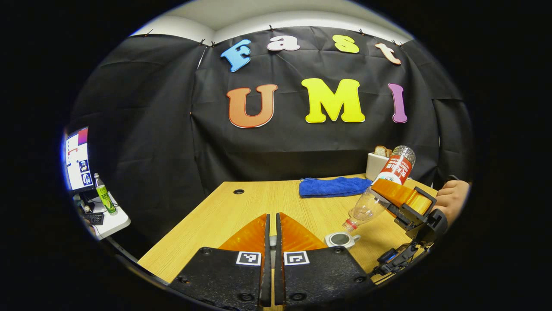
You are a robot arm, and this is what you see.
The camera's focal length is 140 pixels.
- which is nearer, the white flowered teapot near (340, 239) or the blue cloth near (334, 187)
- The white flowered teapot is closer.
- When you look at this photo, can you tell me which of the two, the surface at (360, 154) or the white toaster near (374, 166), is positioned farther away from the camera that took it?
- The more distant is the surface at (360, 154).
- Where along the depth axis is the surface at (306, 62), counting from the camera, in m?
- Maybe 0.613 m.
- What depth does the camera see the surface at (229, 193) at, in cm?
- About 58.0 cm.
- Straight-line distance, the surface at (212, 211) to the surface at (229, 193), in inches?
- Roughly 6.3 in in a straight line.
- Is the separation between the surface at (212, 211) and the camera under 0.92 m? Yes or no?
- yes
